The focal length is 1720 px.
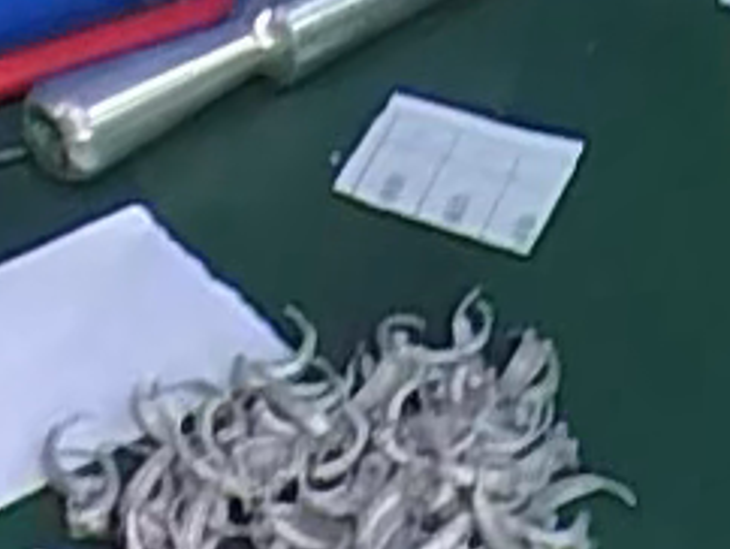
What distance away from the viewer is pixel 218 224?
371 millimetres

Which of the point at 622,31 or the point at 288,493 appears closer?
the point at 288,493

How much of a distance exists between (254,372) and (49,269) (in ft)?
0.174

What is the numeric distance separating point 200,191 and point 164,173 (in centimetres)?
1.0

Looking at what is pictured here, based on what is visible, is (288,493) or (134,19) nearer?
(288,493)

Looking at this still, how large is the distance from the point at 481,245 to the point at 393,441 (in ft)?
0.219

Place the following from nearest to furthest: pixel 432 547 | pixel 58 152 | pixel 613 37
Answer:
1. pixel 432 547
2. pixel 58 152
3. pixel 613 37

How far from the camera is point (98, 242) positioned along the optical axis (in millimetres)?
358

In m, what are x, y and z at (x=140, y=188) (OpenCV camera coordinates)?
(-0.048, -0.018, 0.363)

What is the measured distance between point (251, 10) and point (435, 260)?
0.070m

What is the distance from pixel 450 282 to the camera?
0.356m

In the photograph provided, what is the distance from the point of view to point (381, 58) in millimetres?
397

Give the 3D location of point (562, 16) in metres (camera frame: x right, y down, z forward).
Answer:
(0.047, -0.062, 0.416)

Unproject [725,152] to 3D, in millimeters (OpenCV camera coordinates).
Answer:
(84, -28, 407)

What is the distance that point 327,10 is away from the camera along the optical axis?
394mm

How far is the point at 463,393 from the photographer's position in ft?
1.072

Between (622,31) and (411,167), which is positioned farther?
(622,31)

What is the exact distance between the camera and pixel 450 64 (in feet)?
1.298

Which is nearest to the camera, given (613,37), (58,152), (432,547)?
(432,547)

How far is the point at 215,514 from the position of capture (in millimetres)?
303

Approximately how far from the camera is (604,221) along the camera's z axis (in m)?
0.382

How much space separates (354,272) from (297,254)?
15mm

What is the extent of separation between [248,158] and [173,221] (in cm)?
2.4
